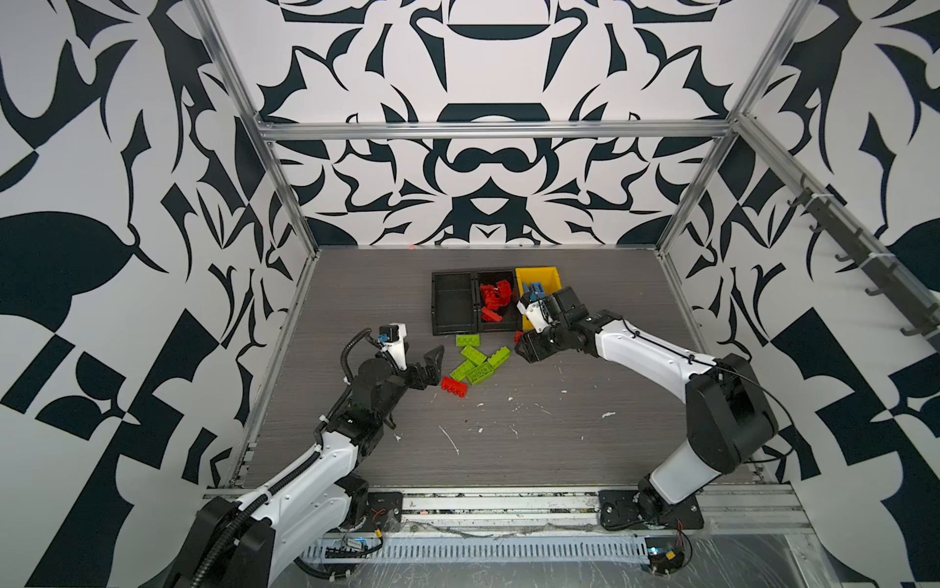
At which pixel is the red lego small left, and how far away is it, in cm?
(459, 389), 91.4 cm
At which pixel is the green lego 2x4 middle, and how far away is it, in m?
(478, 357), 0.966 m
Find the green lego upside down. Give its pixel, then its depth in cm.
(478, 375), 92.9 cm
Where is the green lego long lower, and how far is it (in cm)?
(462, 370), 95.3 cm
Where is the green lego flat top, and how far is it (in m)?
(461, 341), 1.014 m
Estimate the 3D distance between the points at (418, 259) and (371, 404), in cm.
68.5
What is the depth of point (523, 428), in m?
0.88
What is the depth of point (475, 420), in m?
0.87
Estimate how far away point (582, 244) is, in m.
1.29
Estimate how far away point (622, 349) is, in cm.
59.8
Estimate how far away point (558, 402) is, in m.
0.91
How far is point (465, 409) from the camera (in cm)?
89.9
